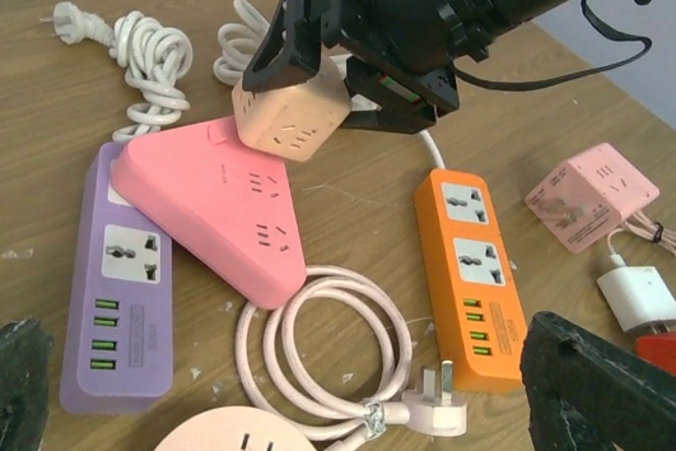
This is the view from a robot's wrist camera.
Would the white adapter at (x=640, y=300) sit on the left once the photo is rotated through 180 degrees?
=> yes
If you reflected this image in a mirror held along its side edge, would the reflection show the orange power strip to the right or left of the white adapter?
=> right
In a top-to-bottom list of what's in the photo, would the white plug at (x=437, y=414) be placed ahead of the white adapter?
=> no
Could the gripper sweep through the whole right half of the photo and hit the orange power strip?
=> yes
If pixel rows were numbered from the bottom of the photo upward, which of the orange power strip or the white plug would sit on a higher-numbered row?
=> the orange power strip
